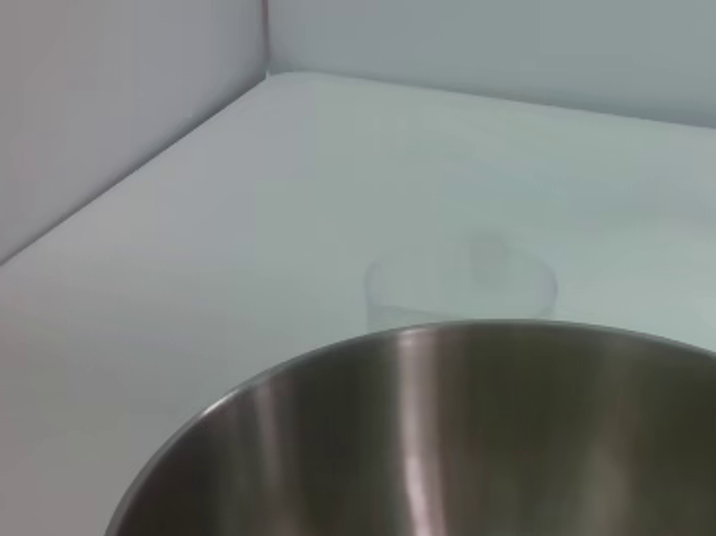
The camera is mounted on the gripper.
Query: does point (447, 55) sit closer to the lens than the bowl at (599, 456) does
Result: No
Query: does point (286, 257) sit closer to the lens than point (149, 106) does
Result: Yes
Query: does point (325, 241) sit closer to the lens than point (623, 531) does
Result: No
